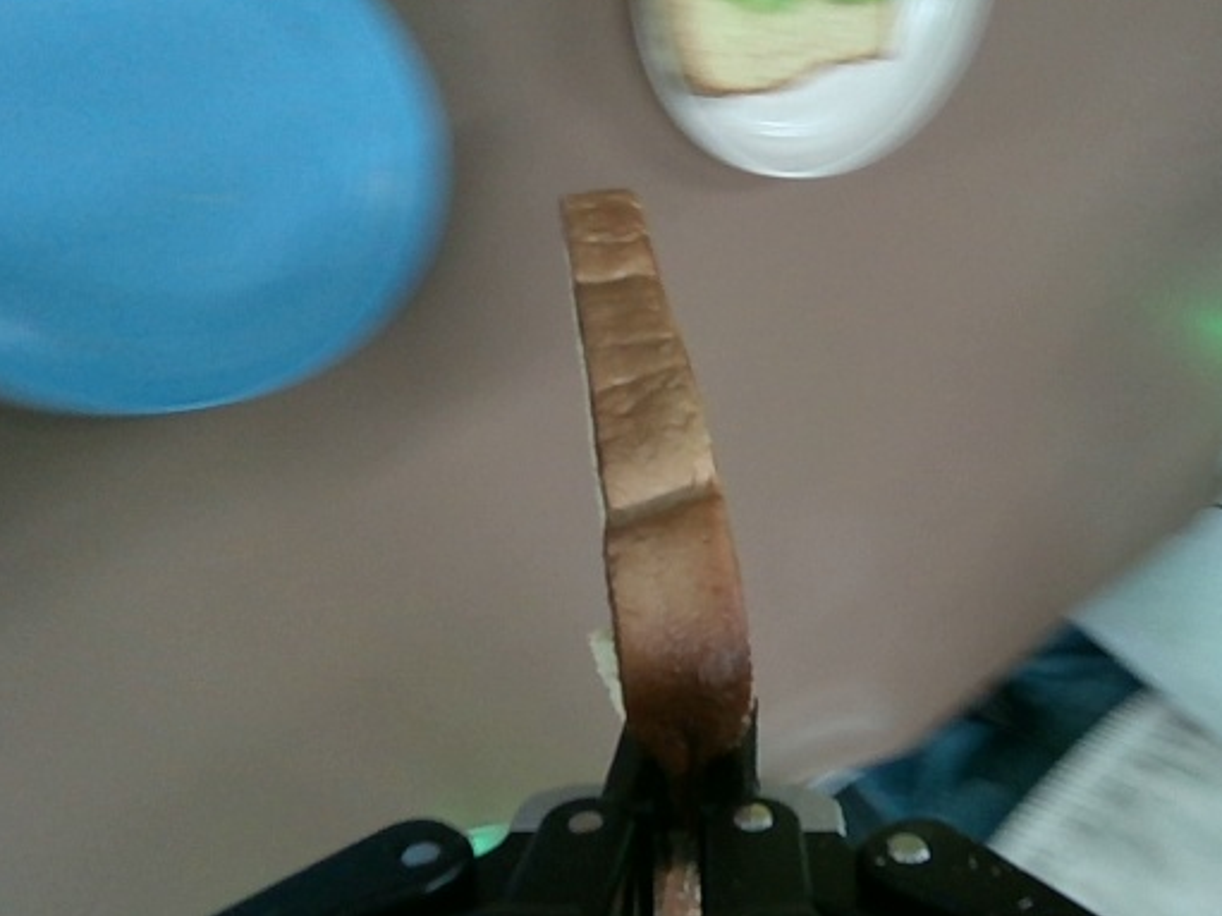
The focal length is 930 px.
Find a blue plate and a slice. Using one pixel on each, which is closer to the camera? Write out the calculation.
Blue plate: pixel (211, 144), depth ≈ 35.3 cm
Slice: pixel (670, 553), depth ≈ 12.3 cm
Depths: 12.3 < 35.3
Answer: slice
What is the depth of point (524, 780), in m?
0.64
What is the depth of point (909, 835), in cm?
10.9
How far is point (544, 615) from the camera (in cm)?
57.6
